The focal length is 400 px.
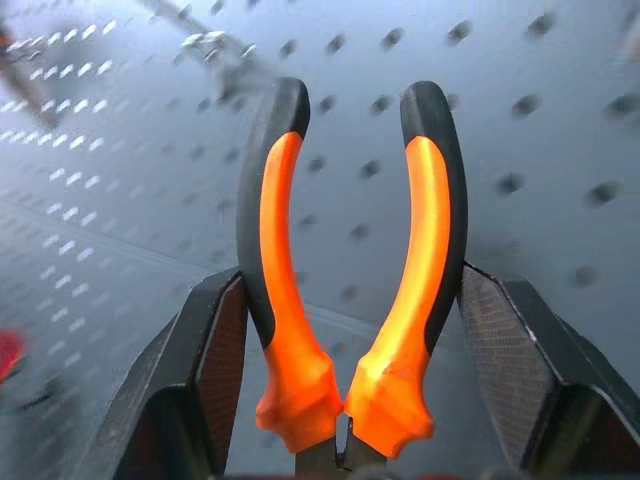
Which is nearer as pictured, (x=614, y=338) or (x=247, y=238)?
(x=247, y=238)

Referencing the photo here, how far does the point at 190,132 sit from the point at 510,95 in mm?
144

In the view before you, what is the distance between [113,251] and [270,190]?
178 millimetres

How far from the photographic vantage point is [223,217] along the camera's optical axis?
185 millimetres

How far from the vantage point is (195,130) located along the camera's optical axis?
0.194 m

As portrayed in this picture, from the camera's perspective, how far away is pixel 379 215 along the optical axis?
0.147 meters

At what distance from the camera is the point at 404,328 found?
0.083m

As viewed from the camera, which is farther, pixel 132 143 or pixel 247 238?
pixel 132 143

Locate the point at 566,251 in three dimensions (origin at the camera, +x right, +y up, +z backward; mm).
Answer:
(77, -3, -121)

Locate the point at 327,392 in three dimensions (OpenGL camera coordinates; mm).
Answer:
(2, -32, -84)

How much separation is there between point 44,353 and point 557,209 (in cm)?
29.4

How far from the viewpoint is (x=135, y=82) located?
0.218 metres

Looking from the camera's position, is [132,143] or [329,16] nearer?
[329,16]

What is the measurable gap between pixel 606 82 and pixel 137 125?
0.213m

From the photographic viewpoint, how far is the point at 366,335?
0.147m

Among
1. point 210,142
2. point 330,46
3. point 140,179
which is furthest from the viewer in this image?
point 140,179

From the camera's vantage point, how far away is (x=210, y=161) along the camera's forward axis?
0.189 metres

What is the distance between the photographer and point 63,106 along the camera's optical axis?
0.821 feet

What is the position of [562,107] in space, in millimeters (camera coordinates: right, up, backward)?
(77, 42, -122)

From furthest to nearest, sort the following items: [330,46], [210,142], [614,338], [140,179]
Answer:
[140,179], [210,142], [330,46], [614,338]

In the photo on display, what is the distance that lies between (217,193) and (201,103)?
46 millimetres

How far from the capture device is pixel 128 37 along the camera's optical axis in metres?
0.219
